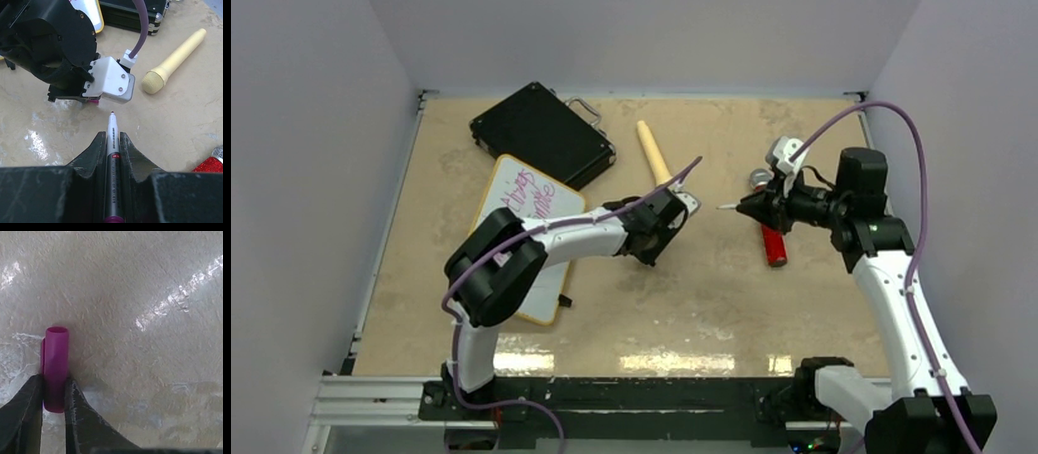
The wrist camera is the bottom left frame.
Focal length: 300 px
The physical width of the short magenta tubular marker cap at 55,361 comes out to 1.4cm.
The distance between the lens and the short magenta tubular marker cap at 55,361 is 13.8cm.
